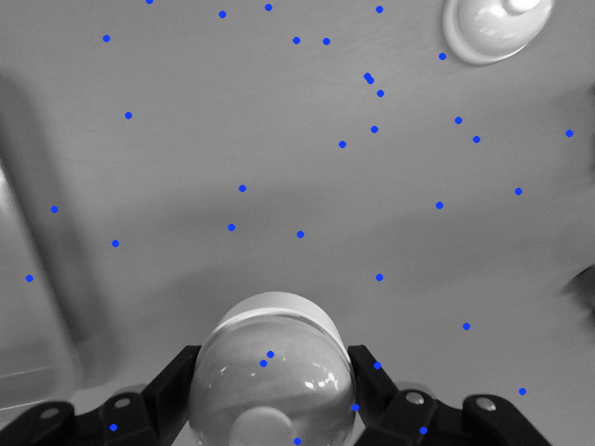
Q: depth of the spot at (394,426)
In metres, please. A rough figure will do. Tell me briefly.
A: Estimated at 0.09m.
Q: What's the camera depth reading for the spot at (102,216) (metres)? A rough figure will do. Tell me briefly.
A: Maybe 0.28m.
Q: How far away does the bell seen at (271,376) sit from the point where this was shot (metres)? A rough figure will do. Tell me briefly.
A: Estimated at 0.11m.
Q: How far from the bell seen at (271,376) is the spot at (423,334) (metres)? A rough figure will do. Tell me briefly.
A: My estimate is 0.24m.
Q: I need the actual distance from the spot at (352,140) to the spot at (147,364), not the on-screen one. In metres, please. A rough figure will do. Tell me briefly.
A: Around 0.26m, point to point.
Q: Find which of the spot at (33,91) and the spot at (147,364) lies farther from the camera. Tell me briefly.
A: Farther: the spot at (147,364)
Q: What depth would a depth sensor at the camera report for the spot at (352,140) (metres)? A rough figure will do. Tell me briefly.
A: About 0.27m from the camera.
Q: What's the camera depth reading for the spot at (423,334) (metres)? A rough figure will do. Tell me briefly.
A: Roughly 0.31m from the viewpoint.
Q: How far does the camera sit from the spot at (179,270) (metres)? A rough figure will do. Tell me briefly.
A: Around 0.29m.
